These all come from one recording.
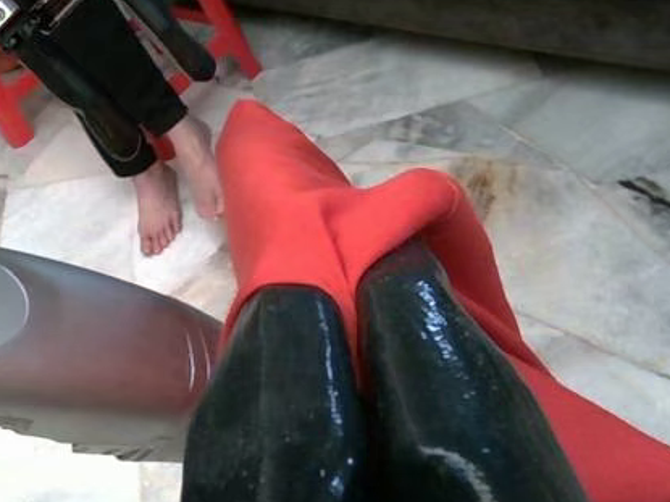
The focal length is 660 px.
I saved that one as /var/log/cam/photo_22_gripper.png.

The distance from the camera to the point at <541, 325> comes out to 91 centimetres.
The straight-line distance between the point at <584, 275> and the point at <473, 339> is 93 centimetres.
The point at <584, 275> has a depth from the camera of 94 centimetres.
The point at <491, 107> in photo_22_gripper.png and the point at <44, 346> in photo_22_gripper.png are 102 centimetres apart.
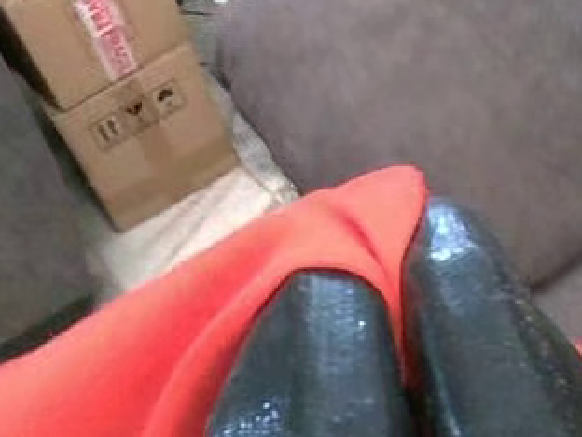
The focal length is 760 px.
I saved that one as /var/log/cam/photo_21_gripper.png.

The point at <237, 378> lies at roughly 6 centimetres from the camera.
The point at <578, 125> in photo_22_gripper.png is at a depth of 110 centimetres.
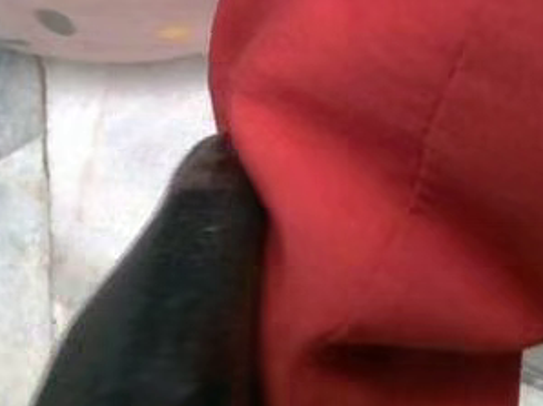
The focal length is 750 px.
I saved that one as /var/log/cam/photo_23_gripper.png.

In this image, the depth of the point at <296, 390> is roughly 7 centimetres.
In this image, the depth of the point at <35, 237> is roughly 74 centimetres.
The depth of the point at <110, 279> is 7 centimetres.
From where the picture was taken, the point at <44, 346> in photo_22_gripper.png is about 28 centimetres away.
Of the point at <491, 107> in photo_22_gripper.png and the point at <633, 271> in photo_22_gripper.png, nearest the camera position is the point at <633, 271> in photo_22_gripper.png.
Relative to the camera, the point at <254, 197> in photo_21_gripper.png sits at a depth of 117 centimetres.
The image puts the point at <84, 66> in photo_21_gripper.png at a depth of 105 centimetres.
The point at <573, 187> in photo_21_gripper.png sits 38 centimetres from the camera.
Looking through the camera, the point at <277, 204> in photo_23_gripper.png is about 7 centimetres away.
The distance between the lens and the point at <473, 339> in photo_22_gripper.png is 7 centimetres.
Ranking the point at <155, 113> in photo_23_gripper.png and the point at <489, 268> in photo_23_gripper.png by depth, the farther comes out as the point at <155, 113> in photo_23_gripper.png.
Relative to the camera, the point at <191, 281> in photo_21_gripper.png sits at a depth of 8 centimetres.
